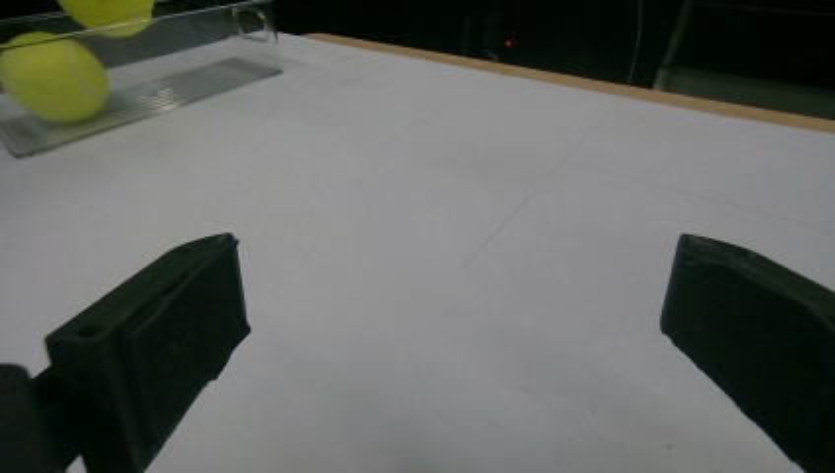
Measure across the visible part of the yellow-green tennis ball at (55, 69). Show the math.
Physical span ≈ 5.8 cm
Edges: (41, 117), (65, 40)
Span in the image = √((65 - 41)² + (117 - 40)²) = 81 px
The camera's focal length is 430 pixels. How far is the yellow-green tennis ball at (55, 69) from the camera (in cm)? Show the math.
Distance from the camera = focal length × physical span / span in the image = 430 × 5.8 / 81 = 30.8 cm
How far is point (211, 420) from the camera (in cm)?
14.8
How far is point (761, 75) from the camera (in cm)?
126.4
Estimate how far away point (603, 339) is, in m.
0.17
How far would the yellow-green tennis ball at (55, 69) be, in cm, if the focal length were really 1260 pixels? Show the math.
Distance from the camera = focal length × physical span / span in the image = 1260 × 5.8 / 81 = 90.2 cm
